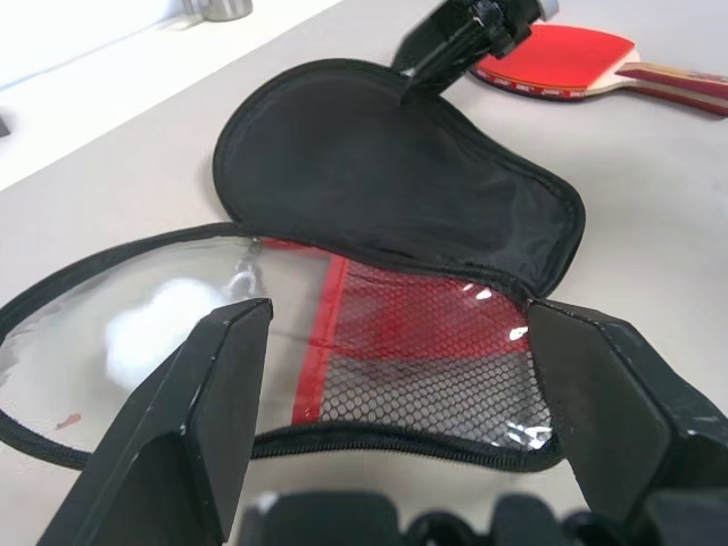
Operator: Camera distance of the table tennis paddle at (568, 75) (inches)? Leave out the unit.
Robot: 14.6
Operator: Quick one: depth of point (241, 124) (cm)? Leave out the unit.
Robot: 29.1
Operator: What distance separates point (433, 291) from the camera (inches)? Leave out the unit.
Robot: 8.4
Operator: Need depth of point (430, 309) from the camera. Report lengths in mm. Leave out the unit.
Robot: 204
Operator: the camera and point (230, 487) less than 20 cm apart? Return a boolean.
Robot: True
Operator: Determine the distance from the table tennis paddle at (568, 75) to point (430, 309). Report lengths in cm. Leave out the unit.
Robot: 28.5
